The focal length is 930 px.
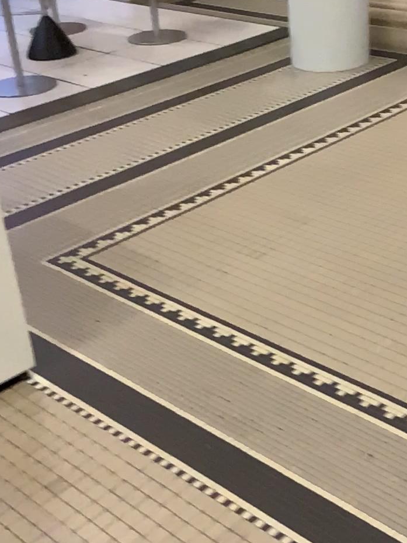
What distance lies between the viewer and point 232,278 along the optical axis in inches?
121

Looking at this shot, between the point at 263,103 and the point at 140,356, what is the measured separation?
229 cm

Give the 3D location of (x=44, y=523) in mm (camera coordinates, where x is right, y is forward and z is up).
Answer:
(-354, 2131, -563)

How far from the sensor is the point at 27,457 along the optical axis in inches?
92.5

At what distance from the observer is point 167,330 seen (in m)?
2.83

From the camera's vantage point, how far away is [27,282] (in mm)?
3186

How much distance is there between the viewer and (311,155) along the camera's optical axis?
13.1 ft

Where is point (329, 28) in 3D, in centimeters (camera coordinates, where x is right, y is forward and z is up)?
(66, 489, 128)

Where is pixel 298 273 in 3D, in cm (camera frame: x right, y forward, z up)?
(31, 305, -1)

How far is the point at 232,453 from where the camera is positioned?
2.27 metres

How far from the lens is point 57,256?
3.34 meters

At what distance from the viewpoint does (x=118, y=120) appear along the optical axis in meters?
4.65

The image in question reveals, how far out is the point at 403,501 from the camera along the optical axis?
2057 mm
